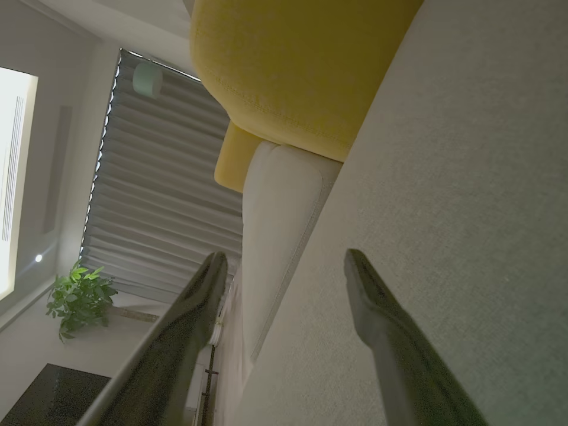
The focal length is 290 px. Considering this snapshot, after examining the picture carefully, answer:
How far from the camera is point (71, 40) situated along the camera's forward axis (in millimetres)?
2953

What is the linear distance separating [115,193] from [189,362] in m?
4.283

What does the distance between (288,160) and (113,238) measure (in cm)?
372.1

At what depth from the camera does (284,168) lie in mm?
1016

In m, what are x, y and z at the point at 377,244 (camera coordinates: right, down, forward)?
(0.082, 0.028, 0.256)

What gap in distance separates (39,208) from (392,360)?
4225 mm

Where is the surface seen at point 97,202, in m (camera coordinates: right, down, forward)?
(-2.434, -0.134, 3.767)

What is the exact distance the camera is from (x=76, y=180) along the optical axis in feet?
11.998

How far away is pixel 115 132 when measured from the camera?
359.6cm

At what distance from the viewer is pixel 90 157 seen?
361.2 centimetres

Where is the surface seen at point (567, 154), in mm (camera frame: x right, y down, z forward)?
(138, -29, 140)

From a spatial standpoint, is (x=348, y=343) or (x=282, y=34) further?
(x=282, y=34)

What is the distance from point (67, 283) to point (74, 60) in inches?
95.31

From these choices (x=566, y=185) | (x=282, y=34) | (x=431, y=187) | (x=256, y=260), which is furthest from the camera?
(x=256, y=260)

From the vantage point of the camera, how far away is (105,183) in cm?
372.3

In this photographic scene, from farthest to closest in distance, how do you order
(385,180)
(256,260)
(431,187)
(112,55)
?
1. (112,55)
2. (256,260)
3. (385,180)
4. (431,187)

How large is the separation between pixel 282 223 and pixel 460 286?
582 millimetres

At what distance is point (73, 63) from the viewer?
3.111 meters

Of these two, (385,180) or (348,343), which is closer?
(348,343)

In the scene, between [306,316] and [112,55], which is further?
[112,55]

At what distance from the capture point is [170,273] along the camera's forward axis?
4.097m

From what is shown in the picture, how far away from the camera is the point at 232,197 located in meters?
3.924

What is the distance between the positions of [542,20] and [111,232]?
4.465m
